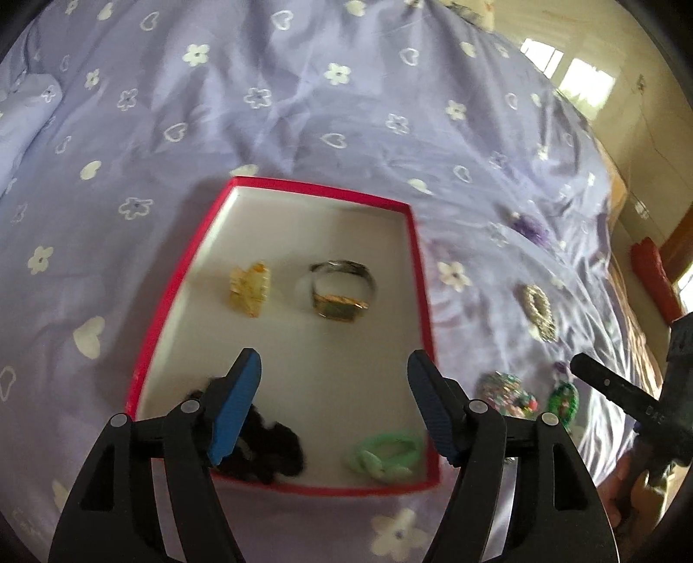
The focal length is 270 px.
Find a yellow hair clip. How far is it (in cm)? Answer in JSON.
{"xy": [249, 287], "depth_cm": 20.4}
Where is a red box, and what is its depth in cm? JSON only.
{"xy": [203, 256], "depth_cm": 23.4}
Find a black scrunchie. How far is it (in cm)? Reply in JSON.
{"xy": [269, 451], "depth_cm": 13.8}
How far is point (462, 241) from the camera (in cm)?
32.1
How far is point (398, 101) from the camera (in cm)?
39.3
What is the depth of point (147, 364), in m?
0.152
